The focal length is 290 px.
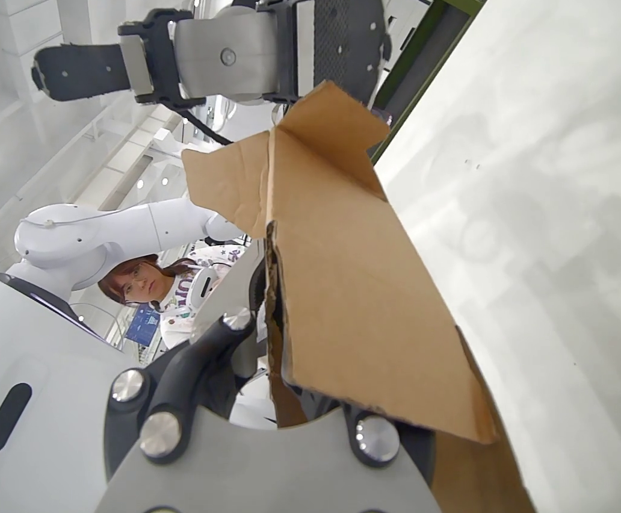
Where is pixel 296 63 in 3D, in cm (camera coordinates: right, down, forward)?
(-0.7, -9.6, 13.4)

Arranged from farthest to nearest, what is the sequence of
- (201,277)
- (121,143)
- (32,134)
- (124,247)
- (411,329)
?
(121,143) > (32,134) > (201,277) > (124,247) > (411,329)

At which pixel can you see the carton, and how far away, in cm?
(351, 270), 9.1 cm

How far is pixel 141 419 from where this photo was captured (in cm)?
6.3

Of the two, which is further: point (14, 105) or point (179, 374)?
point (14, 105)

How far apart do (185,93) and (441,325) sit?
17.3 cm

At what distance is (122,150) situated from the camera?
4587 millimetres

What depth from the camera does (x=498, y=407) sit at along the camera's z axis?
0.222 meters

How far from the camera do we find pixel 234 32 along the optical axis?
0.130 meters

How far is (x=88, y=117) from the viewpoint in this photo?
400.7 cm

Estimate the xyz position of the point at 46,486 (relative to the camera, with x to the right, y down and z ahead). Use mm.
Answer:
(-278, 248, 267)

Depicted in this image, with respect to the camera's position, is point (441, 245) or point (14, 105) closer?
point (441, 245)

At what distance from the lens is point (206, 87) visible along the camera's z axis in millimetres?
146

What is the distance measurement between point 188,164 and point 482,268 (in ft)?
0.845

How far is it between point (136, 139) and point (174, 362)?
6.014 metres

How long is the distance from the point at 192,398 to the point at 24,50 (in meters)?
5.203

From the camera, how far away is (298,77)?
136 millimetres

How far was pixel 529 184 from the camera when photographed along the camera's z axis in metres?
0.238
